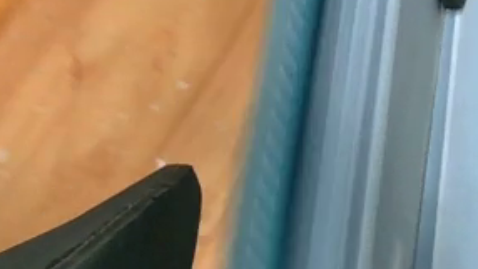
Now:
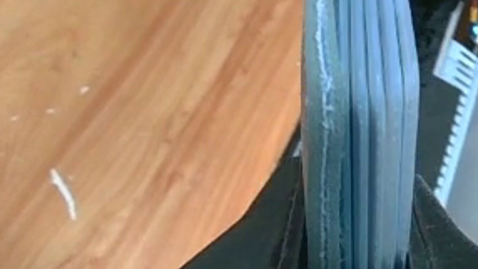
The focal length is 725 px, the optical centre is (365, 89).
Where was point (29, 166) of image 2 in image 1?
[138, 157]
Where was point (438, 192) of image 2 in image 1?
out of view
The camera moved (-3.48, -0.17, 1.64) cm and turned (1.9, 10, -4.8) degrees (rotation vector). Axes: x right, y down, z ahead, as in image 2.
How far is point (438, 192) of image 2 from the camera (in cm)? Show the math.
In image 1: out of view, so can't triangulate
Depth ≈ 57.8 cm
